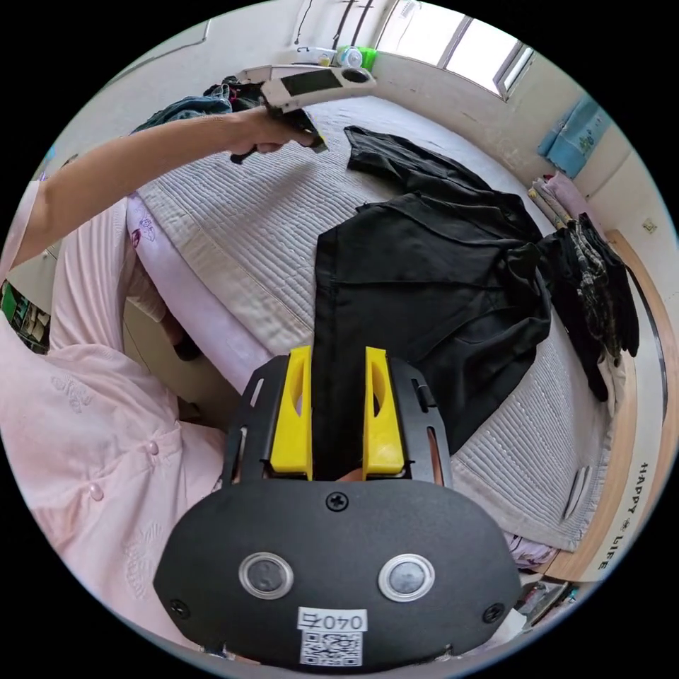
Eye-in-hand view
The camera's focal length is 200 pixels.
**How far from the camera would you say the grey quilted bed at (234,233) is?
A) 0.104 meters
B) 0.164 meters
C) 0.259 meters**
C) 0.259 meters

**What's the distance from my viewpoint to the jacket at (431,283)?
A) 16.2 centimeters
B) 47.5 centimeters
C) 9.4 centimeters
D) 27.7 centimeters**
D) 27.7 centimeters

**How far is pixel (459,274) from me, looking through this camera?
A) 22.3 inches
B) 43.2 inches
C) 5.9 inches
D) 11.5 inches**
D) 11.5 inches

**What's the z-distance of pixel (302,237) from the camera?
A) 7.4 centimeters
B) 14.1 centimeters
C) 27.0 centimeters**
C) 27.0 centimeters

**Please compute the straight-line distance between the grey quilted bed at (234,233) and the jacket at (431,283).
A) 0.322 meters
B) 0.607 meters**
A) 0.322 meters

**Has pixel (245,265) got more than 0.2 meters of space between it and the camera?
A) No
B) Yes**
B) Yes

